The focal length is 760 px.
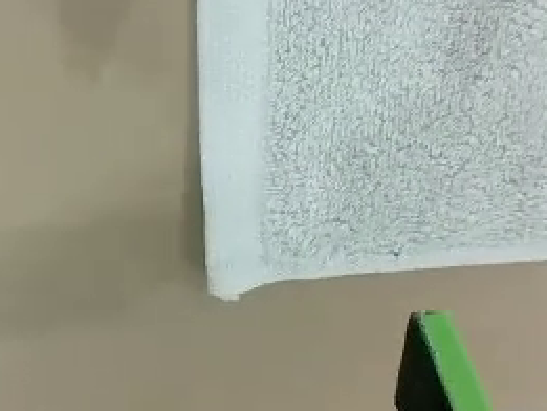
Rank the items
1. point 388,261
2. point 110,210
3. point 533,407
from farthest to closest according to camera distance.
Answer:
1. point 533,407
2. point 388,261
3. point 110,210

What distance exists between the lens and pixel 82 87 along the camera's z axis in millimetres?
179

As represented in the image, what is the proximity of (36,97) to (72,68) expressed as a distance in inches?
0.47

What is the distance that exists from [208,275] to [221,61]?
61mm

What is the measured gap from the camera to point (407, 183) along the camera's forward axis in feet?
0.674

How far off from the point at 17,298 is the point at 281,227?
0.077 meters

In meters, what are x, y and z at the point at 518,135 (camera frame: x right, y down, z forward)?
(0.068, -0.018, 0.203)

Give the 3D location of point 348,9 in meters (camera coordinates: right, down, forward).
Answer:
(0.019, -0.047, 0.179)

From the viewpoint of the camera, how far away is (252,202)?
20.1cm

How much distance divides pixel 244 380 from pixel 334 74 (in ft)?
0.332

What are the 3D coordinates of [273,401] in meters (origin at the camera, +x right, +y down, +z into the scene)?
(0.001, 0.063, 0.240)

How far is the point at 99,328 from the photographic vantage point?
0.216m

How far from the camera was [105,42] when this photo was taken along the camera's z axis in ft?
0.571

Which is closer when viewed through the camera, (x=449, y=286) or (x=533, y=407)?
(x=449, y=286)

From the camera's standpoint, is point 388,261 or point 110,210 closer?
point 110,210

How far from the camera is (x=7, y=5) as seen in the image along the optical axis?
16.6cm

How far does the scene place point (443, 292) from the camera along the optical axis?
22.6 centimetres

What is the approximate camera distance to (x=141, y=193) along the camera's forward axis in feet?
0.642

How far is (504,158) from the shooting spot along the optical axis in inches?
8.10

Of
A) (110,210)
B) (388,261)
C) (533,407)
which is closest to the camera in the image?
(110,210)

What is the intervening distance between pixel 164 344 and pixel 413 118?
0.318ft

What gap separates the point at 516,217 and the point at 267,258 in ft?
0.243
